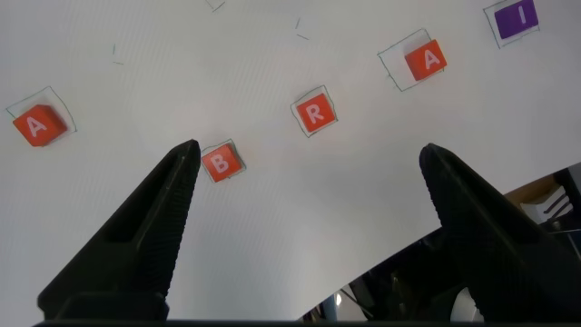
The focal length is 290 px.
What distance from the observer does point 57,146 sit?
29.5 centimetres

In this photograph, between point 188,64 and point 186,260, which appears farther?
point 186,260

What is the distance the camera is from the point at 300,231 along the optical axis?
0.322 meters

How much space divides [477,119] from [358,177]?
5.75 inches

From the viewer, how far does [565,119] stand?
1.070 ft

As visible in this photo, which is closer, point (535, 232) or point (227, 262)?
point (535, 232)

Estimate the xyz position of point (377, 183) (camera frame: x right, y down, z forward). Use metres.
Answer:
(0.101, 0.023, 0.321)

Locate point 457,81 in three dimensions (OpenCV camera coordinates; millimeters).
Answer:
(186, -87, 313)

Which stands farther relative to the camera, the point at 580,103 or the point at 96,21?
the point at 580,103

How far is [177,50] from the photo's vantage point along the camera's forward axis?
0.952 feet

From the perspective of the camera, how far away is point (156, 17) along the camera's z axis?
0.285 meters

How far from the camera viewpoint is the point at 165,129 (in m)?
0.299

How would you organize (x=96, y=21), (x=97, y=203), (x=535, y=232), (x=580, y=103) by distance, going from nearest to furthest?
(x=535, y=232) < (x=96, y=21) < (x=97, y=203) < (x=580, y=103)

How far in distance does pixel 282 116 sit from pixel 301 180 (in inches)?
2.77

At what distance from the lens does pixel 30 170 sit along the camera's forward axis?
0.296 meters

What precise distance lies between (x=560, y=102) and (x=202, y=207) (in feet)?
1.348

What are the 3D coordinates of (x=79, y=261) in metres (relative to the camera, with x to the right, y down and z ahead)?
(-0.050, 0.024, 0.070)

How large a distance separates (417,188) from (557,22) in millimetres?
232

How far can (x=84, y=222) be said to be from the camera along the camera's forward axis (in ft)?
1.003

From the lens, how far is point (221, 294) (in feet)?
1.064

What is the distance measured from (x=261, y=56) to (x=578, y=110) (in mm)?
358

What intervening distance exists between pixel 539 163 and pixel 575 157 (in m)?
0.042

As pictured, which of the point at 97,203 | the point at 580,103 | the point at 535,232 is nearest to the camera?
the point at 535,232
